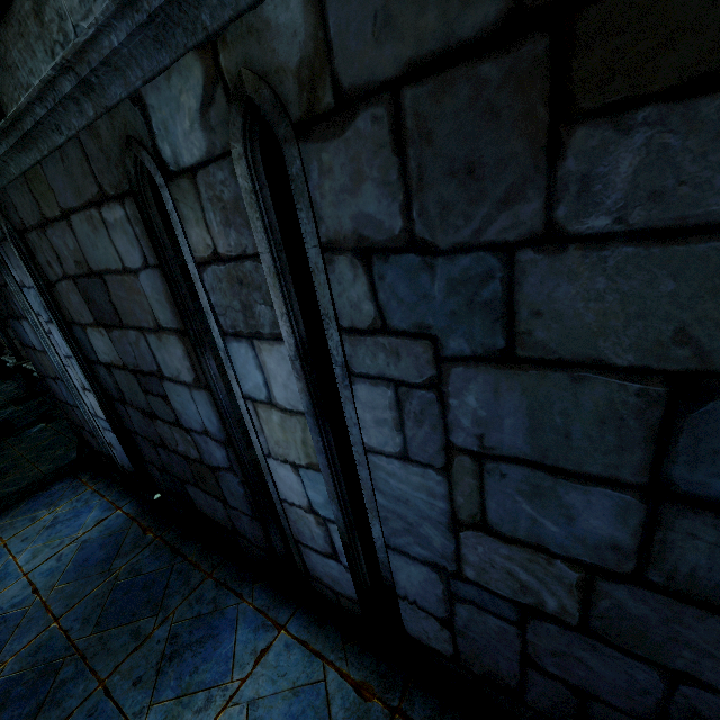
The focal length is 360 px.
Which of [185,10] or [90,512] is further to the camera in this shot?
[90,512]

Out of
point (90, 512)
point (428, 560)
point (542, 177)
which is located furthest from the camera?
point (90, 512)

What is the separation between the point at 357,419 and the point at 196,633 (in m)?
2.92

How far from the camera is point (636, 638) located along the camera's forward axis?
1507mm

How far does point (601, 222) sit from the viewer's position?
986 millimetres

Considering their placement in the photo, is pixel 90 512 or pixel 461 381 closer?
pixel 461 381

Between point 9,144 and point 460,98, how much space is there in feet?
10.8

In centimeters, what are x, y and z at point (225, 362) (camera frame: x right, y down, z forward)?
(-88, 2, 236)

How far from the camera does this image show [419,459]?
178 cm

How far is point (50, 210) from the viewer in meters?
2.88

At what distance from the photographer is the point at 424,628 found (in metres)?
2.44

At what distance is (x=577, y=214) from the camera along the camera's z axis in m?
1.01

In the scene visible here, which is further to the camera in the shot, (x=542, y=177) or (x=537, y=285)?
(x=537, y=285)

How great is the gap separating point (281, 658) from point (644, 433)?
126 inches

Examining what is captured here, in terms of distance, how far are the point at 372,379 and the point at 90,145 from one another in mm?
2229

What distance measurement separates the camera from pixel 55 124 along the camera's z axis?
2240 millimetres

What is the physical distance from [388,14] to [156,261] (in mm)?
1934

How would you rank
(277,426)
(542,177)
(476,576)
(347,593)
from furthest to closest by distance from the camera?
1. (347,593)
2. (277,426)
3. (476,576)
4. (542,177)

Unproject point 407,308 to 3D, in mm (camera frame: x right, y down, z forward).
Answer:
(191, -204, 1436)

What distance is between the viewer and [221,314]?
7.12 ft

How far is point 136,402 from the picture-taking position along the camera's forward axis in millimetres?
3719

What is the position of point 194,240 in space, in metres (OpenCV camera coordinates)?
(-0.92, -0.67, 2.01)

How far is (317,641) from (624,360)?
321 centimetres
